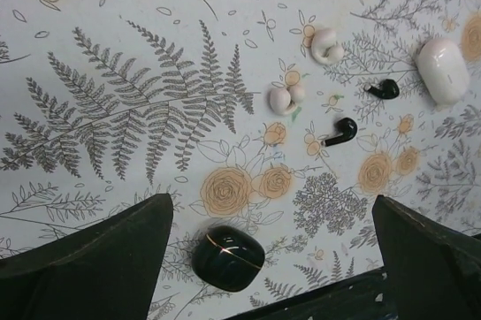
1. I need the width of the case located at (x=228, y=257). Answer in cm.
5.2 centimetres
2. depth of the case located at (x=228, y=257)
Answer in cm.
24.8 centimetres
